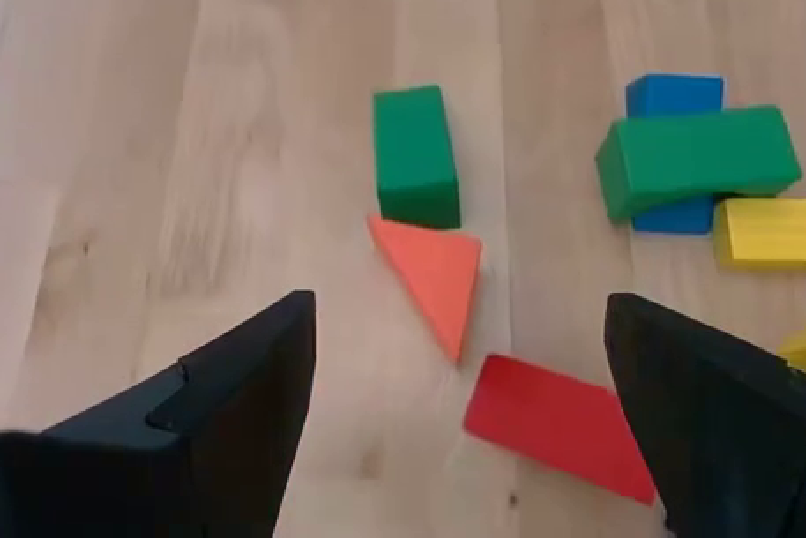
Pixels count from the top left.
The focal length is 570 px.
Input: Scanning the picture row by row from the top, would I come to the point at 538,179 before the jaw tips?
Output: Yep.
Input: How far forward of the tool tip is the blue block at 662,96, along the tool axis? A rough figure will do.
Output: About 0.12 metres.
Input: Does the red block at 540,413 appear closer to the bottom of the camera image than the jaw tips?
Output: Yep.
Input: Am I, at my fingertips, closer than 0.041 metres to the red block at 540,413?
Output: Nope.
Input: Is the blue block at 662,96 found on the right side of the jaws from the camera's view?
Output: Yep.
